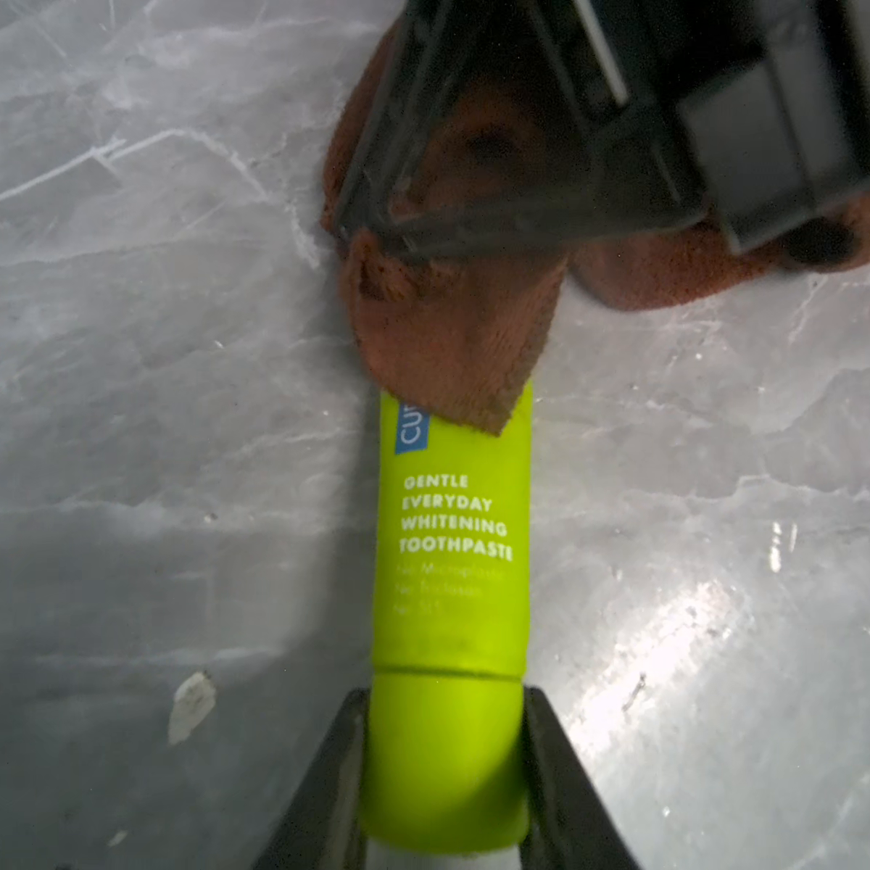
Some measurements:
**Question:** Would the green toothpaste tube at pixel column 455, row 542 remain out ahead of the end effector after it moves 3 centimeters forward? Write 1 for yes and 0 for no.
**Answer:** 0

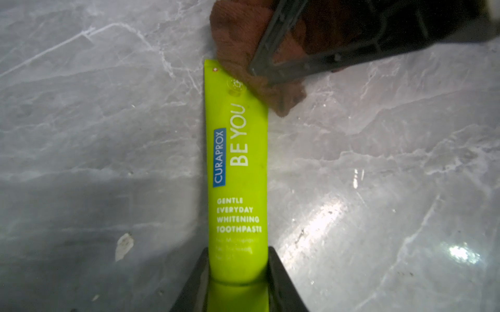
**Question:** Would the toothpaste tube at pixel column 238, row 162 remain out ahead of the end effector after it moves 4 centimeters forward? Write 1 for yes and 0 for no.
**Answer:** 0

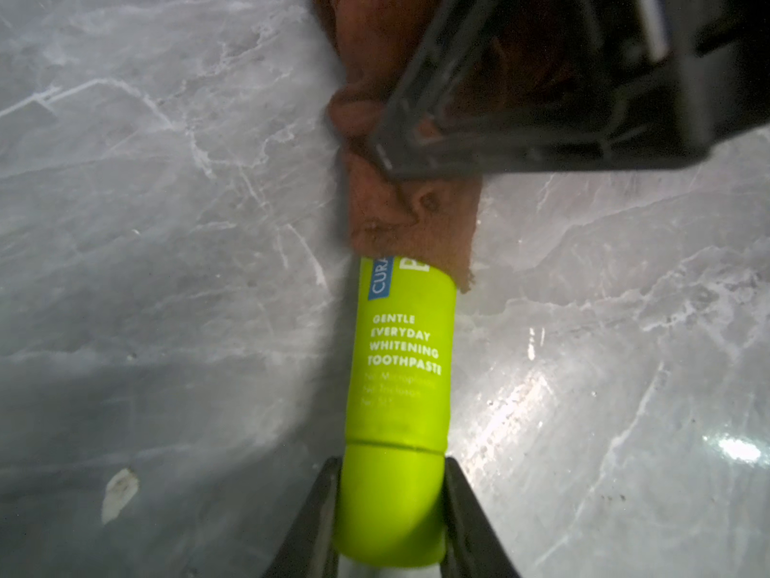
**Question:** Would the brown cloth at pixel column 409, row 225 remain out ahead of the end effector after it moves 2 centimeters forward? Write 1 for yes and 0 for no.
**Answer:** 1

